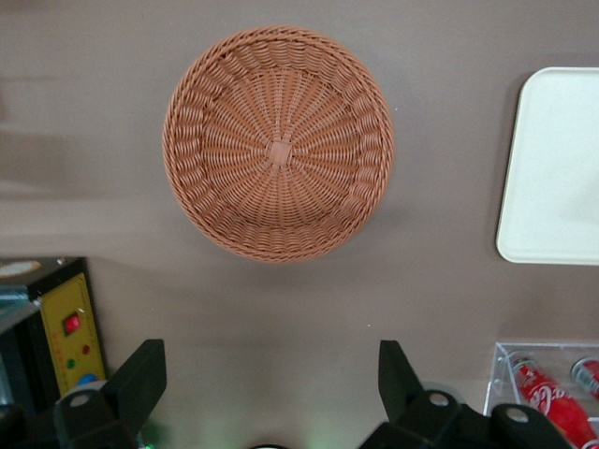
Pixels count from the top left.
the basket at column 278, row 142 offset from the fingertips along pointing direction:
35.6 centimeters
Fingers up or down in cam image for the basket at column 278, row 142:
up
